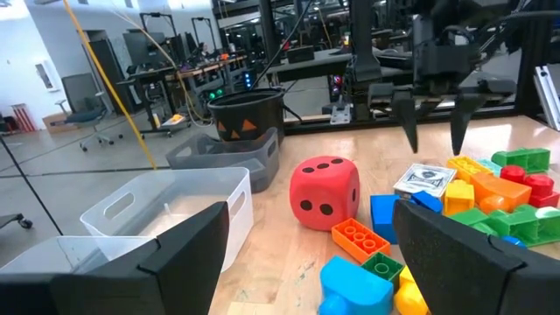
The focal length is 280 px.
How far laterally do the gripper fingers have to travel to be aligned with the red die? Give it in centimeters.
right 4.0

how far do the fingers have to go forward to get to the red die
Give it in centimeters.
22.1

